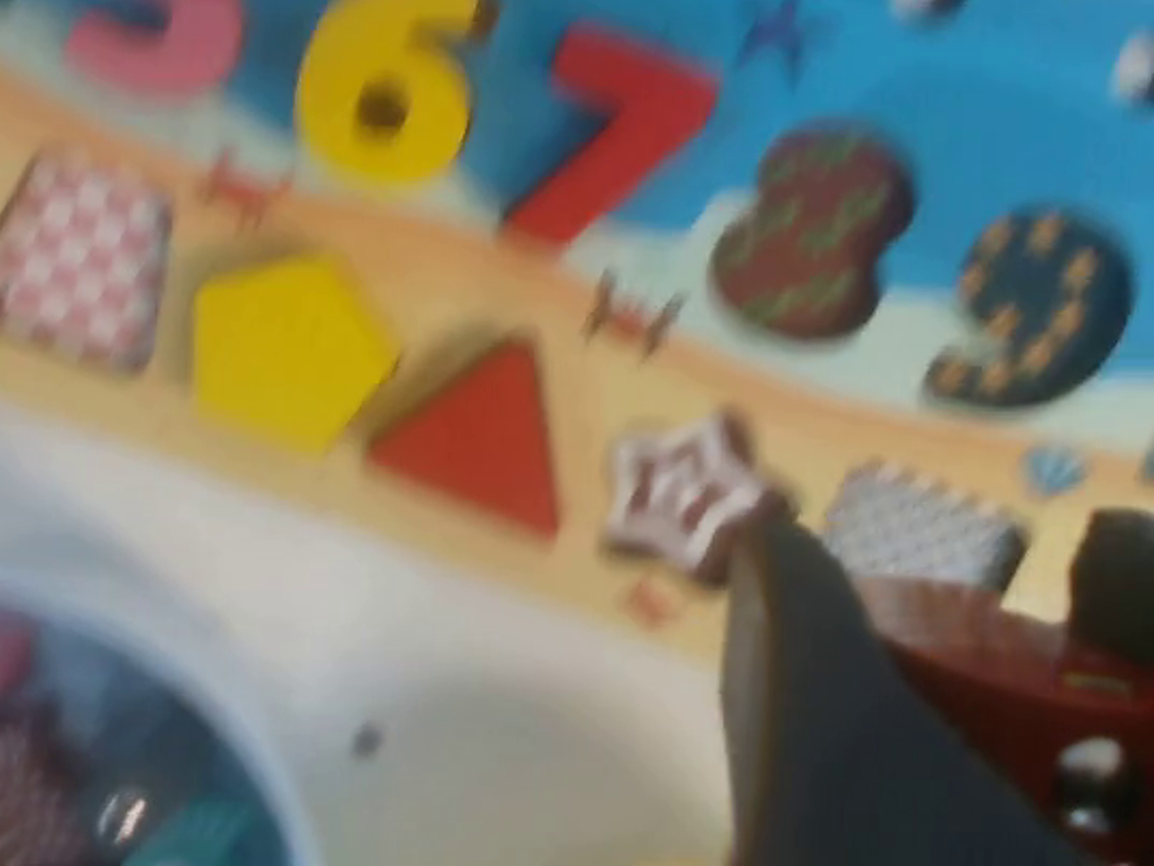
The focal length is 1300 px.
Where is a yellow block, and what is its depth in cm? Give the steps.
Pixel: (296, 350)
Edge pixels: (207, 285), (358, 409)
Apparent span = √((358 - 207)² + (409 - 285)²) = 195 px
Physical span ≈ 3.5 cm
Depth = focal length × physical span / apparent span = 1300 × 3.5 / 195 = 23.3 cm
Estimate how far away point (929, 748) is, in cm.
7.6
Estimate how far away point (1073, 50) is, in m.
0.22
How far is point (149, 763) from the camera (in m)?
0.23
